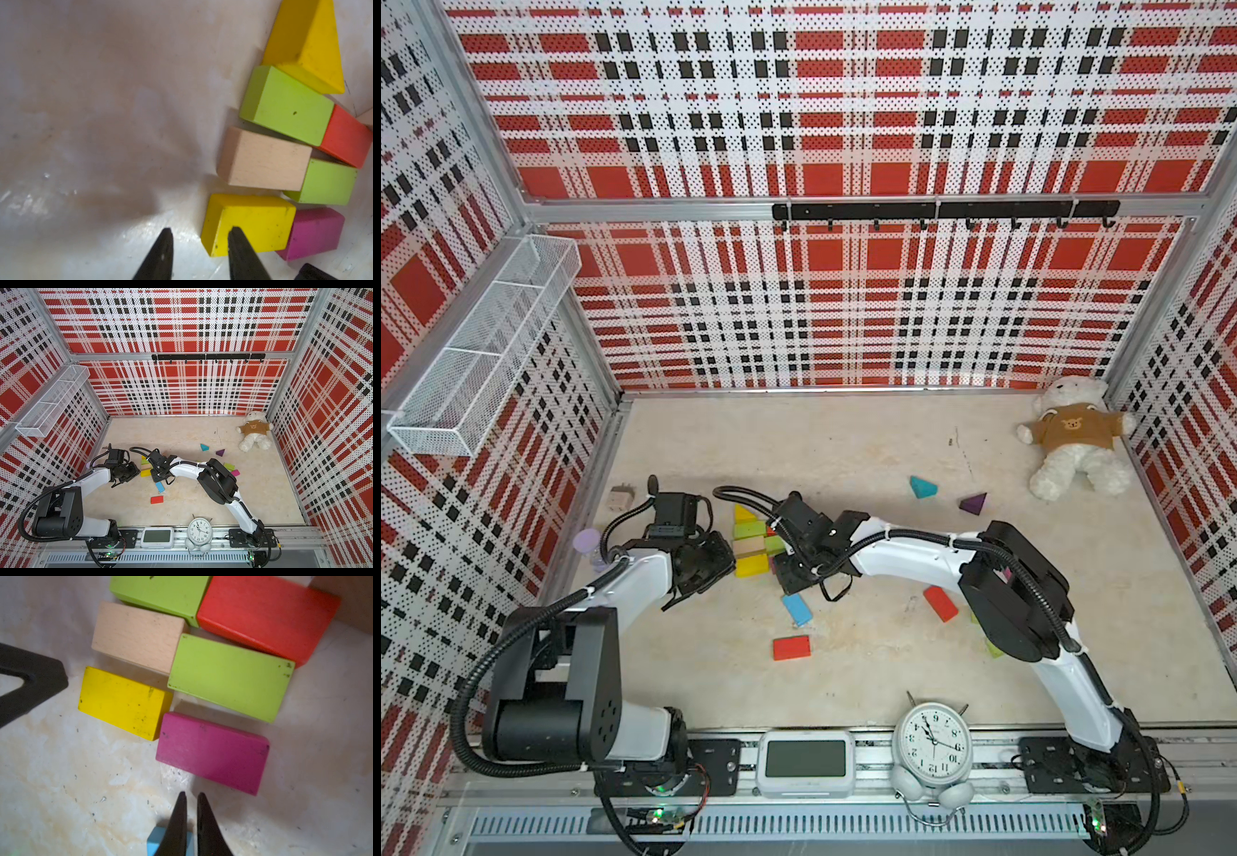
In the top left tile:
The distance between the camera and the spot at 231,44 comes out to 10.3cm.
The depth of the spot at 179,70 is 9.7cm.
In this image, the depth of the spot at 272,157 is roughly 11.3cm.
